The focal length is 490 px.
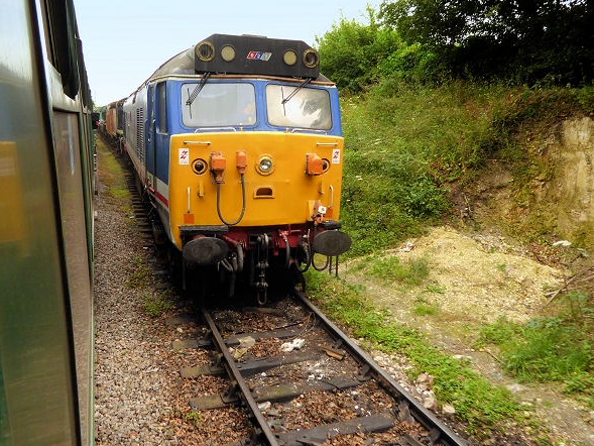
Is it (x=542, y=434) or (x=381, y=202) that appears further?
(x=381, y=202)

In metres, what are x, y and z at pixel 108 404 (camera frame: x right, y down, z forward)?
(-1.75, 1.68, 4.55)

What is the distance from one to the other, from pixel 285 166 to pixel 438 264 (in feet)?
11.2

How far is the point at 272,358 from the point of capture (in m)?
5.41

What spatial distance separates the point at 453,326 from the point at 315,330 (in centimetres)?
178

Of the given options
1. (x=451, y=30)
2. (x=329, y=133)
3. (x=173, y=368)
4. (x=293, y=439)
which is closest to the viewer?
(x=293, y=439)

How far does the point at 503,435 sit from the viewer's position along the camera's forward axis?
167 inches

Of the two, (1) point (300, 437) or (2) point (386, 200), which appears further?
(2) point (386, 200)

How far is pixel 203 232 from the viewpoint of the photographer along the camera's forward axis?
5.89m

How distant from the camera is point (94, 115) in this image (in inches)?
437

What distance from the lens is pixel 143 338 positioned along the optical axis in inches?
231

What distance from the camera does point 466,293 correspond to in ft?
23.6

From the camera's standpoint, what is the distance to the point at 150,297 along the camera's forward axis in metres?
7.03

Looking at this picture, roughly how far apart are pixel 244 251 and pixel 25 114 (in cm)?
538

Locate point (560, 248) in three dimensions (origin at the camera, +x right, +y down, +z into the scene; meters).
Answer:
(4.65, 0.45, 8.56)

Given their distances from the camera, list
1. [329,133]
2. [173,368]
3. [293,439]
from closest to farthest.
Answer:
1. [293,439]
2. [173,368]
3. [329,133]

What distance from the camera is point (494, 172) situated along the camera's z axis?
33.2 ft

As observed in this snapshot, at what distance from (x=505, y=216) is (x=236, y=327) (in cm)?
616

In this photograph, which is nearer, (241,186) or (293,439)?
(293,439)

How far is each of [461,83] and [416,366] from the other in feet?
33.5

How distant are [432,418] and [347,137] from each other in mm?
10579

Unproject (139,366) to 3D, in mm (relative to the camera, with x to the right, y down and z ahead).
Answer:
(-1681, 1535, 5235)

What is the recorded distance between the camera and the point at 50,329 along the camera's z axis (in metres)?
1.19
